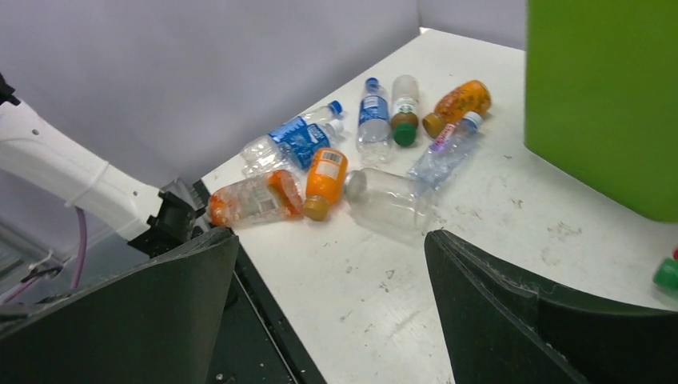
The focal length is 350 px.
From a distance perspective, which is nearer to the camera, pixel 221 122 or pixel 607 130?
pixel 607 130

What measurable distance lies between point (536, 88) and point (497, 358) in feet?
1.575

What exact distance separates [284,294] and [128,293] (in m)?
0.445

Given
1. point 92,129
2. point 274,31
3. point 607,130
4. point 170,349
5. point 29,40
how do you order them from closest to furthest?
point 170,349 → point 607,130 → point 29,40 → point 92,129 → point 274,31

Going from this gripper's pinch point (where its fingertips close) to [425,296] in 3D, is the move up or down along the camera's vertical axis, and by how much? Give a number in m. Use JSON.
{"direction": "down", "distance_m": 0.114}

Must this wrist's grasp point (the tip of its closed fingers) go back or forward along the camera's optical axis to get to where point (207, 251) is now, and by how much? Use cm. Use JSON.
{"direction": "back", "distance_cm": 3.3}

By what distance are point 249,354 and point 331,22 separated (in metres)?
0.709

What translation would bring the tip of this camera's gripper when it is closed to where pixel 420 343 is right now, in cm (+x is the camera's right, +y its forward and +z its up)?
(10.0, 25.3, -15.9)

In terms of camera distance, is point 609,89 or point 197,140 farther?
point 197,140

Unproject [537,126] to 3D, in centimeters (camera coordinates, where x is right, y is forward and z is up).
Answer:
(29.3, 50.1, 9.5)

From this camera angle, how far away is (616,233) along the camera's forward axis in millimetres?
420

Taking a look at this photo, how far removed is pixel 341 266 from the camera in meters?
0.505

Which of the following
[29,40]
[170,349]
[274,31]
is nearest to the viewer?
[170,349]

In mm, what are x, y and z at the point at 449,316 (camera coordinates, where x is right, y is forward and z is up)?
(39, 118, -43)

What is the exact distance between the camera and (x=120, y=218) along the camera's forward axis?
0.445 meters

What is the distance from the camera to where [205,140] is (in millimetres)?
771

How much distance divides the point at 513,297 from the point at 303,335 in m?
0.415

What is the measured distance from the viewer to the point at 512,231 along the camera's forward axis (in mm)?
463

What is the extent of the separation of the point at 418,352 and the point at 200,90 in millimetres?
631

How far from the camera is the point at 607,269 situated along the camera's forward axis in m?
0.396

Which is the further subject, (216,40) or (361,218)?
(216,40)

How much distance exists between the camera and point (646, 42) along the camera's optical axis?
1.037ft

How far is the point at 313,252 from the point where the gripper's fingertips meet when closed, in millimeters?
396

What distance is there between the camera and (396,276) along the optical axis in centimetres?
46.9

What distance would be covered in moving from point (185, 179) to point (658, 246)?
821 mm

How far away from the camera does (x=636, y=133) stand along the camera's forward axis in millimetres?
372

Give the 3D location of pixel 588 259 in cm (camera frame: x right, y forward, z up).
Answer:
(30.0, 40.9, -8.1)
